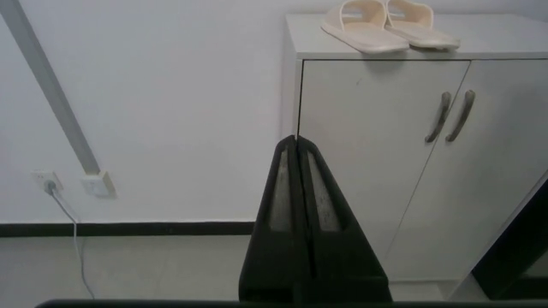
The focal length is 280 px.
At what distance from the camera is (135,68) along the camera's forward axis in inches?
22.26

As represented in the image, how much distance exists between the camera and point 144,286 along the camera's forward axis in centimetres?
75.3

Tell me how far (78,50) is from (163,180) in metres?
0.345

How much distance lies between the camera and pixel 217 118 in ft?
2.088

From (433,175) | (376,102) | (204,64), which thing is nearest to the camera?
(376,102)

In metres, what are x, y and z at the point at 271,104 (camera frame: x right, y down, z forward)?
(0.000, -0.117, 0.620)

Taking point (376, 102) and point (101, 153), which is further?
point (101, 153)

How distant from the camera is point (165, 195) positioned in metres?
0.767

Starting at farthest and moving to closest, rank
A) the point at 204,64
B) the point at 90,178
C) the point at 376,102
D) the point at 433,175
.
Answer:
the point at 90,178, the point at 204,64, the point at 433,175, the point at 376,102

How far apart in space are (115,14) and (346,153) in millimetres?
484

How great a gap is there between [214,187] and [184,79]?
302 mm

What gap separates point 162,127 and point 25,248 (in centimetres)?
59.9

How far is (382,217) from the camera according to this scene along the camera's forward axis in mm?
519

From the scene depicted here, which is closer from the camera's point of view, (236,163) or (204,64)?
(204,64)

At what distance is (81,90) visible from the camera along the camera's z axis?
58.6cm

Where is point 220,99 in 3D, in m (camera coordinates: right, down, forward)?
(-0.112, -0.127, 0.611)

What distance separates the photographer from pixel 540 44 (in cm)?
37.7

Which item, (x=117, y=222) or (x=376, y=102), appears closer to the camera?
(x=376, y=102)

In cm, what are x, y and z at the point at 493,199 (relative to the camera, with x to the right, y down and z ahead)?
(40.6, 7.7, 50.2)

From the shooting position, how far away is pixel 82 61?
55.3 cm

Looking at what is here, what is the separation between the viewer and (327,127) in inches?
15.28

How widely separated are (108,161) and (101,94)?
0.180m

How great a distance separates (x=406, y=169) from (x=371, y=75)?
0.183 metres
